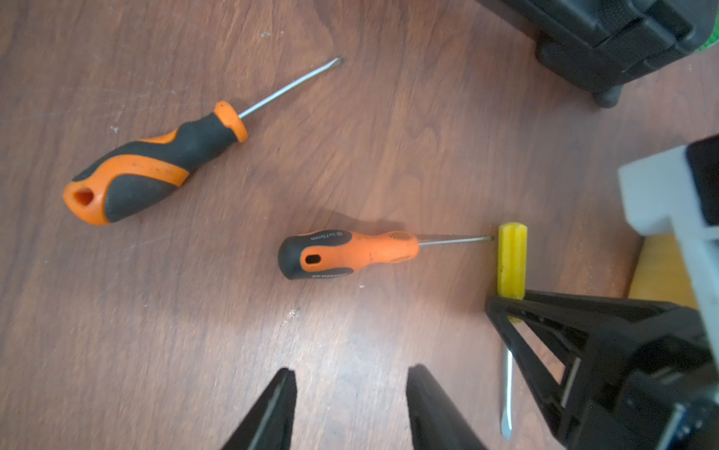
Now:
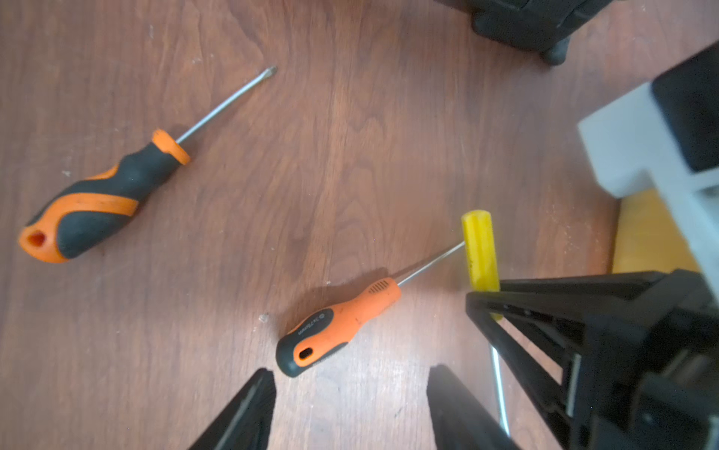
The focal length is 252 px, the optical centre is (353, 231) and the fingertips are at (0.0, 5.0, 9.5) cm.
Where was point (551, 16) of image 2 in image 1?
[620, 61]
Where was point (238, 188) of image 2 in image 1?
[288, 175]
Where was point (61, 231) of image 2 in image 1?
[111, 193]
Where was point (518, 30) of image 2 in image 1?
[583, 67]
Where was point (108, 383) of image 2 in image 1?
[128, 358]
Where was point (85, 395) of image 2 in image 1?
[102, 366]
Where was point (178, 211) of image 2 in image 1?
[224, 189]
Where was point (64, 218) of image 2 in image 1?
[117, 179]
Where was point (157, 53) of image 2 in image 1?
[227, 18]
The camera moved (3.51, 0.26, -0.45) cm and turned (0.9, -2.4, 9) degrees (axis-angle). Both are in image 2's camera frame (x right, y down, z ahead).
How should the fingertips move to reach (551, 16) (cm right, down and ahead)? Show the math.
Same point in image 1: (620, 61)
Lens distortion: small
Without the rotation = (620, 61) rotated by (-0.9, 2.4, -9) degrees = (609, 18)
Disparity in x = 609 − 551 = 58 px
Pixels from centre = 609 − 353 = 256 px
Depth = (focal length × move right − pixels from centre × move ahead) / disparity = (252 × 3.51 − 256 × (-0.45)) / 58 = (884.52 − (-115.2)) / 58 = 999.72 / 58 = 17.2 cm
Right of the camera ≈ 13.5 cm
Down from the camera ≈ -13.8 cm
From the fingertips = (right, down, depth) − fingertips = (13.5, -13.8, 17.2) − (0.0, 5.0, 9.5) = (13.5, -18.8, 7.7) cm
Between the fingers? no
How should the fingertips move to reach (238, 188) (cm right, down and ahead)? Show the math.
Same point in image 1: (288, 175)
Lens distortion: small
Without the rotation = (288, 175) rotated by (-0.9, 2.4, -9) degrees = (292, 190)
Disparity in x = 292 − 238 = 54 px
Pixels from centre = 292 − 353 = -61 px
Depth = (focal length × move right − pixels from centre × move ahead) / disparity = (252 × 3.51 − (-61) × (-0.45)) / 54 = (884.52 − 27.45) / 54 = 857.07 / 54 = 15.9 cm
Right of the camera = (x − centre x) × depth / focal length = (238 − 353) × 15.9 / 252 = -7.3 cm
Down from the camera = (y − centre y) × depth / focal length = (188 − 231) × 15.9 / 252 = -2.7 cm
From the fingertips = (right, down, depth) − fingertips = (-7.3, -2.7, 15.9) − (0.0, 5.0, 9.5) = (-7.3, -7.7, 6.4) cm
Between the fingers? no
